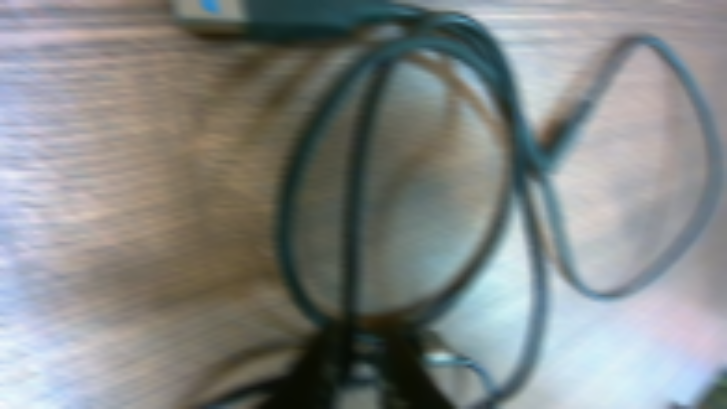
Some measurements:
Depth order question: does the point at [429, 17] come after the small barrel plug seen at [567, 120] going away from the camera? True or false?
False

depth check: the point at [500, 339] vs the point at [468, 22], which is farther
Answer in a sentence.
Depth comparison of the point at [500, 339] and the point at [468, 22]: the farther is the point at [500, 339].

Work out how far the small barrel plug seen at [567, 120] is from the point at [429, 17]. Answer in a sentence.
The real-world distance between the small barrel plug seen at [567, 120] and the point at [429, 17] is approximately 9.5 cm.

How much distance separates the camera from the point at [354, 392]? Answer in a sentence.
The estimated depth of the point at [354, 392] from the camera is 13.8 cm.

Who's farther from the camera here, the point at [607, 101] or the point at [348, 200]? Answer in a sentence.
Comparing the point at [607, 101] with the point at [348, 200], the object at greater depth is the point at [607, 101].

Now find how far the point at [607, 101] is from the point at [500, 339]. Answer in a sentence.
Between the point at [500, 339] and the point at [607, 101], the distance is 13.1 cm.

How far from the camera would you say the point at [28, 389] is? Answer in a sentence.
The depth at the point at [28, 389] is 8.2 cm.

